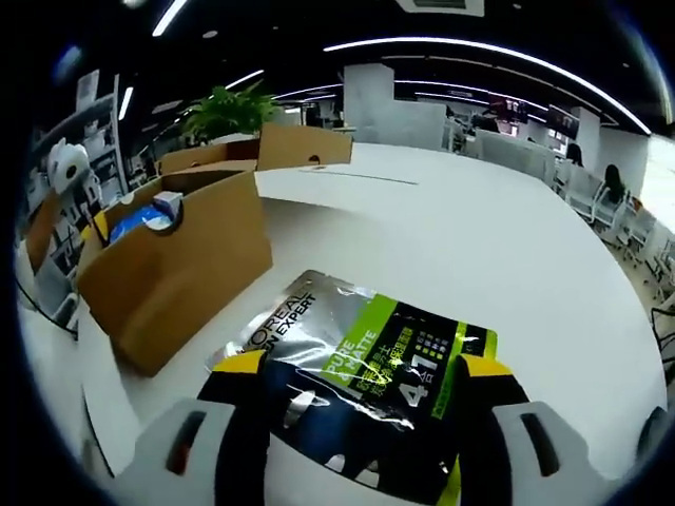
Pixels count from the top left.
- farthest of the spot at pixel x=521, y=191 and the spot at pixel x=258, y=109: The spot at pixel x=258, y=109
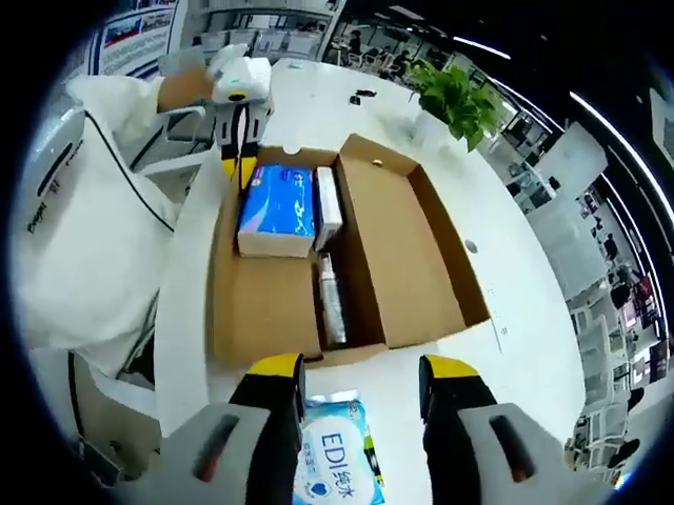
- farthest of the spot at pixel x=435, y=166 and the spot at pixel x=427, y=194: The spot at pixel x=435, y=166
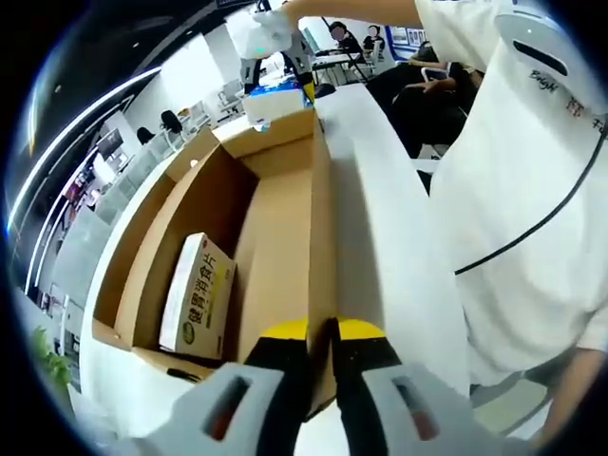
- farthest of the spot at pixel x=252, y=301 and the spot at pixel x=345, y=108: The spot at pixel x=345, y=108
